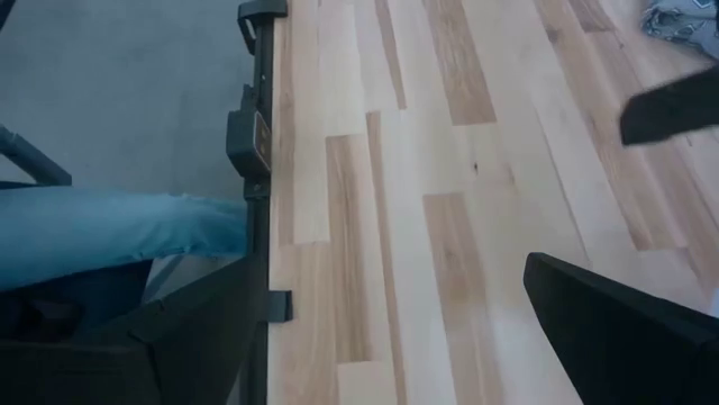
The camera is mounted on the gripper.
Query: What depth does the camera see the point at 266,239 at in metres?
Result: 0.333
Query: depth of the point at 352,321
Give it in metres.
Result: 0.300
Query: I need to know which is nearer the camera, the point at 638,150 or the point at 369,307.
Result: point at 369,307
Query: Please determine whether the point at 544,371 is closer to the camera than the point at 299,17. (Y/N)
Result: Y
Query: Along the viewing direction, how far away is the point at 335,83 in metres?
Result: 0.407
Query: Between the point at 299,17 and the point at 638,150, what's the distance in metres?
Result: 0.408
